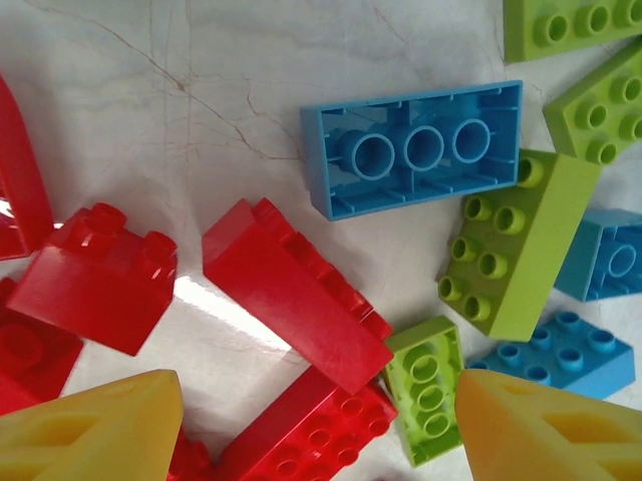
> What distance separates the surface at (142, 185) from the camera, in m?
Roughly 0.117 m from the viewpoint.
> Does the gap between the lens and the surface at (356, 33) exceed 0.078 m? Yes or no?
Yes
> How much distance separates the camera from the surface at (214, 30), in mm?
About 110 mm.
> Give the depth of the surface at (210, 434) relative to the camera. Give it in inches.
The camera is 6.0 in from the surface at (210, 434).
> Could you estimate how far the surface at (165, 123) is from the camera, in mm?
114 mm from the camera.
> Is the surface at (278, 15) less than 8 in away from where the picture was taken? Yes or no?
Yes
